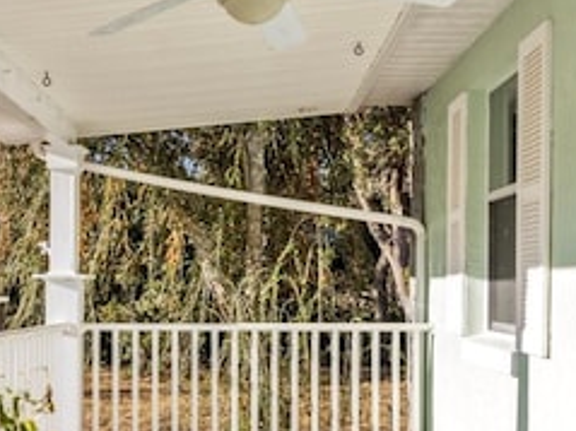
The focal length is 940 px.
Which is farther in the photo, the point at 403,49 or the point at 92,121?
the point at 92,121

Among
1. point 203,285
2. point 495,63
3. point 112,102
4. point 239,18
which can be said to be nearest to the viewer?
point 239,18

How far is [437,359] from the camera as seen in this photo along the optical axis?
6058 mm

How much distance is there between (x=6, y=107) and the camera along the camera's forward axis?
4.91 meters

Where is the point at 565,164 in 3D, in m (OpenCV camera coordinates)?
(1.06, -0.19, 3.69)

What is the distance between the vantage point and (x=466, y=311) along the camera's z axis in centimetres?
546

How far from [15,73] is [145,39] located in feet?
2.43

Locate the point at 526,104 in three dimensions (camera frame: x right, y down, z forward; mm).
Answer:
(1030, -474, 4202)

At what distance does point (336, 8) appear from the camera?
4.39 metres

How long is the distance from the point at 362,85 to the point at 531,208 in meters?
2.08

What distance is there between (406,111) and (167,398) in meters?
3.61

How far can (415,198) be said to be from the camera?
680cm

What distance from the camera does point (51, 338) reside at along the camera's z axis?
5.79 metres

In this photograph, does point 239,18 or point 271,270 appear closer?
point 239,18

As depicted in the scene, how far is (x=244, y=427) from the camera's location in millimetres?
7476

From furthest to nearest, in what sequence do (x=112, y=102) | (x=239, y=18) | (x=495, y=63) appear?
(x=112, y=102) → (x=495, y=63) → (x=239, y=18)

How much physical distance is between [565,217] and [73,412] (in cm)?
363

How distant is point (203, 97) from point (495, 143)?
178 cm

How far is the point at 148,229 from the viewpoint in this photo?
7791 millimetres

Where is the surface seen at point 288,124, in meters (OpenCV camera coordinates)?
(-0.01, -0.79, 8.33)

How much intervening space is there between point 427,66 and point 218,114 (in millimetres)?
1434

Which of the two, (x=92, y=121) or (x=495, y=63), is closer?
(x=495, y=63)

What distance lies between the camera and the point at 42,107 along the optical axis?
527 centimetres
